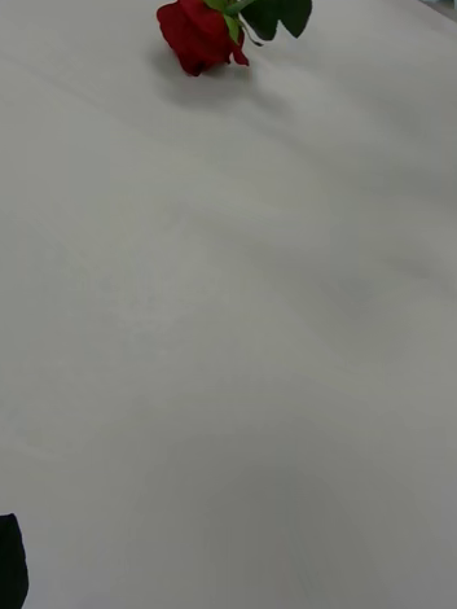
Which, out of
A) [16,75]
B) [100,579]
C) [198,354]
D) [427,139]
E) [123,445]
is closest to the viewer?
[100,579]

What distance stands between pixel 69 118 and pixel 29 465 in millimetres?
273

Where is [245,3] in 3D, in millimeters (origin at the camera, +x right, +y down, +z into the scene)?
(15, -271, 441)

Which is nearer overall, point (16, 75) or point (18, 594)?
point (18, 594)

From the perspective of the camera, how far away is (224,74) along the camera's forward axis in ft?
1.600

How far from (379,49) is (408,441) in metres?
0.449

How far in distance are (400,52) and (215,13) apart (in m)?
0.263

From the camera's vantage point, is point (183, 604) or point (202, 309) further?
point (202, 309)

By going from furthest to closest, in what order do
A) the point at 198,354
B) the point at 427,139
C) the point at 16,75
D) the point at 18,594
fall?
the point at 427,139 > the point at 16,75 > the point at 198,354 > the point at 18,594

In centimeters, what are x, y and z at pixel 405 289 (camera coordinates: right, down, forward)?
(15.4, -1.3, 43.4)

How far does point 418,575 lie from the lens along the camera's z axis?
340mm

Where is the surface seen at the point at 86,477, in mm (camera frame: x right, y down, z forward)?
(-85, 104, 315)

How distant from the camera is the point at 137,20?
1.605 feet

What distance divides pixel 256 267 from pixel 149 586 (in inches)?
9.01

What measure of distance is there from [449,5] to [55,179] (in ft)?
1.983

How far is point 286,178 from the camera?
45.3 cm

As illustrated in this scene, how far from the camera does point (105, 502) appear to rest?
1.024 ft

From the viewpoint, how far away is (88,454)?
0.320 meters

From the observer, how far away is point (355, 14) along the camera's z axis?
0.591m

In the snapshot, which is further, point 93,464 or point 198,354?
point 198,354

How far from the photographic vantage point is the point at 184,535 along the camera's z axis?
315mm

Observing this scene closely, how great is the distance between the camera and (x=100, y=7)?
48.3 cm

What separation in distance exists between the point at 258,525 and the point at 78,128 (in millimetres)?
331
